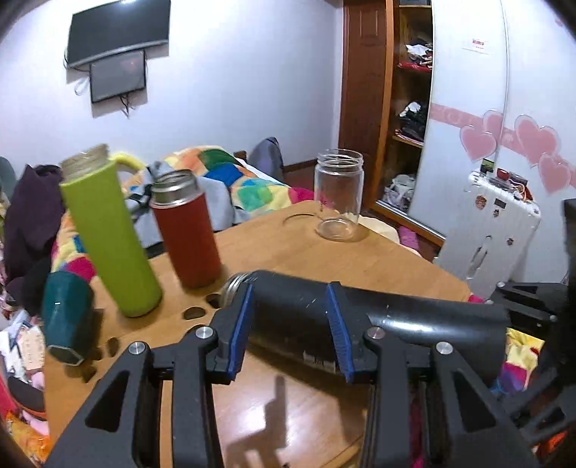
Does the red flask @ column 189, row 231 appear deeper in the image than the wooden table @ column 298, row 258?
no
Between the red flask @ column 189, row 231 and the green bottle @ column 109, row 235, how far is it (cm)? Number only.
8.4
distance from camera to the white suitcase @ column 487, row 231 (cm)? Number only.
66.2
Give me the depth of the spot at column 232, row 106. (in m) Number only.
1.639
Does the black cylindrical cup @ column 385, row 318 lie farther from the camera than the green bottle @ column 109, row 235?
no
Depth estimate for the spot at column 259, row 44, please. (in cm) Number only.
144.9
